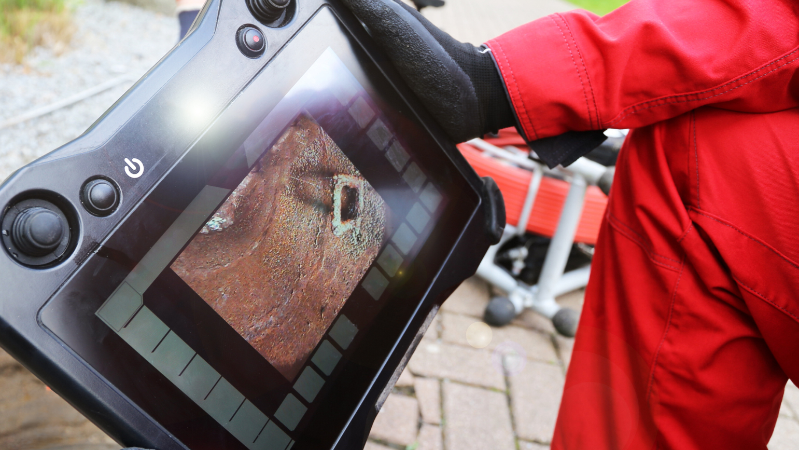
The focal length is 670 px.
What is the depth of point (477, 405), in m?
0.880
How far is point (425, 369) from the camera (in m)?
0.932
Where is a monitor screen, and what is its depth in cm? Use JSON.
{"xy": [272, 264], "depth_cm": 37.8}
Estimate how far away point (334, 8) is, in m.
0.405
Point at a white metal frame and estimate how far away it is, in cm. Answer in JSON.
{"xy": [558, 240], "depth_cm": 100.5}
